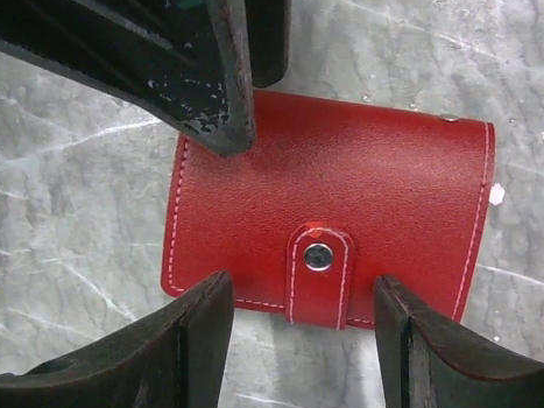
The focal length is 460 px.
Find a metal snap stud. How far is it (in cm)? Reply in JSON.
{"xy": [319, 257], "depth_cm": 14.9}
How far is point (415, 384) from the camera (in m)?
0.099
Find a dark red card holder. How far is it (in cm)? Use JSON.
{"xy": [369, 192], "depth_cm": 15.1}
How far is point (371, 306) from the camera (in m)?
0.157
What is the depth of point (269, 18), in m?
0.128
